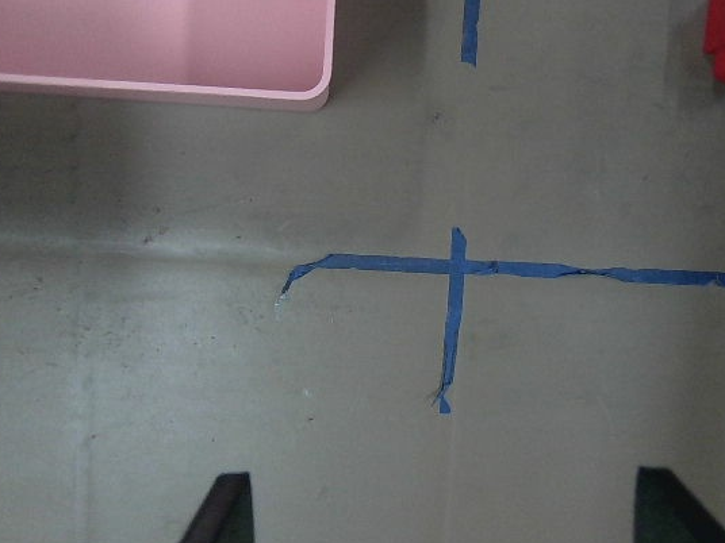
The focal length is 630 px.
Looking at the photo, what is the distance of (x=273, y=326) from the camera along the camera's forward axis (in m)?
0.429

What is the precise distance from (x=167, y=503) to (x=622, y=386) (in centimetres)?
32.5

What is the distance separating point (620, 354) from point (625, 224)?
8.9 cm

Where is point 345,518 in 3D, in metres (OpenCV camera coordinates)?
(-0.012, 0.172, 0.442)

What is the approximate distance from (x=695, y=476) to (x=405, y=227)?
0.271 m

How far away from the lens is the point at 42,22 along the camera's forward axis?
0.408 metres

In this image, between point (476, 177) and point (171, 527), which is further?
point (171, 527)

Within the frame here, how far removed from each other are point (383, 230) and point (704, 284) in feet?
0.732

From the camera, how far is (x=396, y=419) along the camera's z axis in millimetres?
434

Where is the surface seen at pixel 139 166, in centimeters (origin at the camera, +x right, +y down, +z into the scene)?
(-14.6, -6.9, 41.9)

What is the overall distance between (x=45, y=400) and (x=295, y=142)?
243mm

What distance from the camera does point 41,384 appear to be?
43.6 cm

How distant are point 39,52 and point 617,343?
0.427 meters

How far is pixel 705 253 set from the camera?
418 millimetres

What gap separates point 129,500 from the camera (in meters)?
0.444

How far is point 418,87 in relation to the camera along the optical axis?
410 mm

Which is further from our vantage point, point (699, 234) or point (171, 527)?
point (171, 527)

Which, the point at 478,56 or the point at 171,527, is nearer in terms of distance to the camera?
the point at 478,56

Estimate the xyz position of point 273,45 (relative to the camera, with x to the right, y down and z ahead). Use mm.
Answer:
(-57, -146, 406)

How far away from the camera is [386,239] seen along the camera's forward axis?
1.382 feet

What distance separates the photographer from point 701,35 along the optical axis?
403mm
